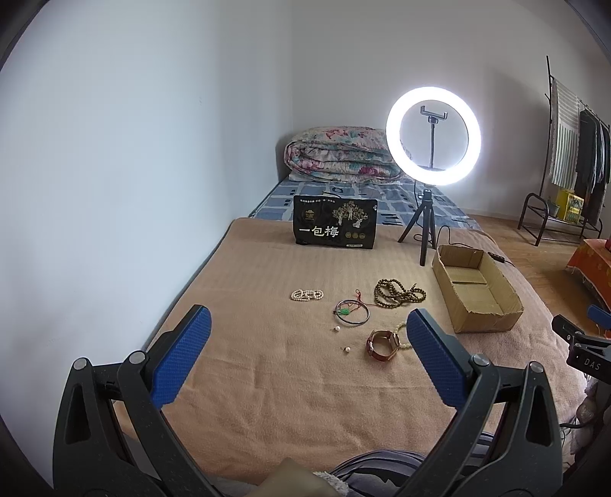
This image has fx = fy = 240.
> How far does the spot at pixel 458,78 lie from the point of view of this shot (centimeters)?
About 124.4 centimeters.
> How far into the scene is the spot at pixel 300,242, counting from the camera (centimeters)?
70.2 centimeters from the camera.
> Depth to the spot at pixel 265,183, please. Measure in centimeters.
Close to 115.3 centimeters.
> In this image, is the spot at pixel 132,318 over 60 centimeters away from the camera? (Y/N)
N
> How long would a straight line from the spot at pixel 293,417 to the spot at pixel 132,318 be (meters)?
Around 0.339 meters, point to point.
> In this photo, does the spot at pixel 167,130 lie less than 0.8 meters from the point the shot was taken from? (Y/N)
Y
